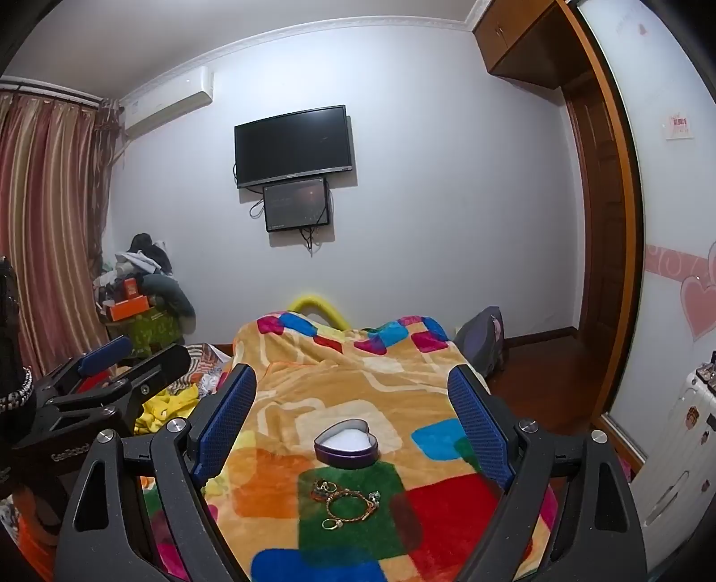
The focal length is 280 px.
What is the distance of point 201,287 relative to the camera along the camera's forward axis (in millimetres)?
1786

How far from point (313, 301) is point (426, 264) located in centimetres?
74.8

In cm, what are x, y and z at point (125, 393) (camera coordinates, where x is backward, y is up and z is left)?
(-9.2, -4.6, 10.5)

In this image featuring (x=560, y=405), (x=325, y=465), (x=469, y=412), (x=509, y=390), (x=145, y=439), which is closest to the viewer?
(x=145, y=439)

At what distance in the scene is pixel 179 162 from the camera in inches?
62.20

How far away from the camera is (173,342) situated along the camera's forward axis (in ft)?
5.68

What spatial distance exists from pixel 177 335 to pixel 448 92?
2.59 m

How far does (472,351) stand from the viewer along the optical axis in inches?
59.21

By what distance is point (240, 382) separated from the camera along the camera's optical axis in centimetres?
10.2

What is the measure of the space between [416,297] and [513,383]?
835 millimetres

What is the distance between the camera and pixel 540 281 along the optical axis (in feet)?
5.50

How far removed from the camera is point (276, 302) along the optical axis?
1.79m

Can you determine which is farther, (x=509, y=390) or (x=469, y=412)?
(x=509, y=390)

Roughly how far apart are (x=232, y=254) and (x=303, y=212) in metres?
0.58

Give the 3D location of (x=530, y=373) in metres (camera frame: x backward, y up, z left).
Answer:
(-1.463, -0.496, -1.174)

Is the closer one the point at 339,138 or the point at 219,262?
the point at 339,138

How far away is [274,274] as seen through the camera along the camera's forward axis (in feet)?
5.72

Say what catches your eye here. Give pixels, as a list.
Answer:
- single ring [332,524]
- rings [325,488]
- bracelet [348,505]
- white suitcase [671,452]
